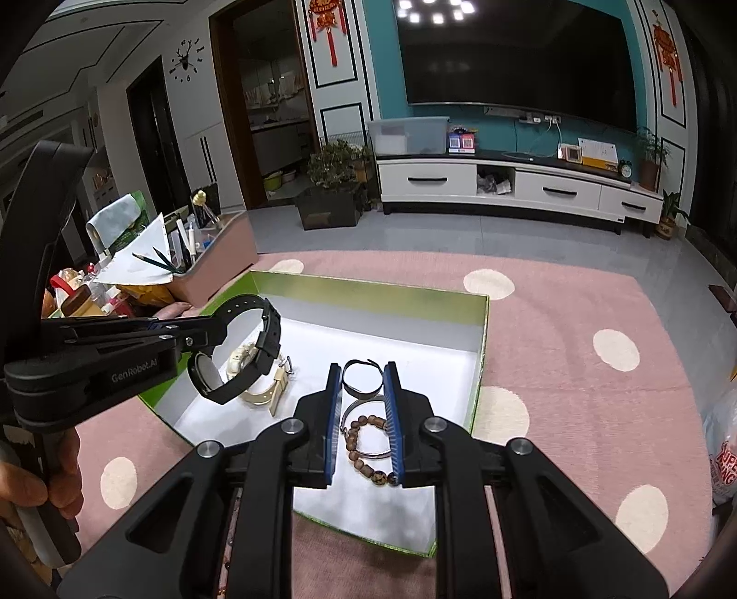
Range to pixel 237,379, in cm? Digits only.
15

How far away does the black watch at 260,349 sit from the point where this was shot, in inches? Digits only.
6

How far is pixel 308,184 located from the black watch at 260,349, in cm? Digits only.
319

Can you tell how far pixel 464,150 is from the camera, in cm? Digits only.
147

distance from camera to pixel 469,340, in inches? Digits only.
10

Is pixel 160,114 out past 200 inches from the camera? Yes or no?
No

